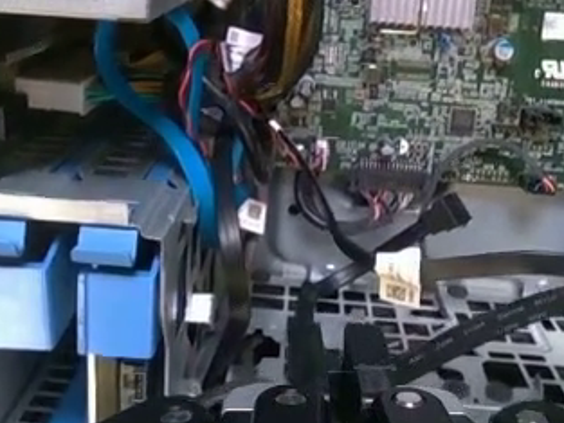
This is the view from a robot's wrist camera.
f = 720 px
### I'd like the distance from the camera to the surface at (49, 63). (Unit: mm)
roughly 240 mm

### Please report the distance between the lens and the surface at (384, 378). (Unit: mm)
roughly 137 mm

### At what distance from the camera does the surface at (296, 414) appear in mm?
roughly 111 mm

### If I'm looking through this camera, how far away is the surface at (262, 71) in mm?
roughly 248 mm

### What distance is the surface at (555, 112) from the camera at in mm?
roughly 310 mm

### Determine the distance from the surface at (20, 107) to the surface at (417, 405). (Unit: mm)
roughly 148 mm

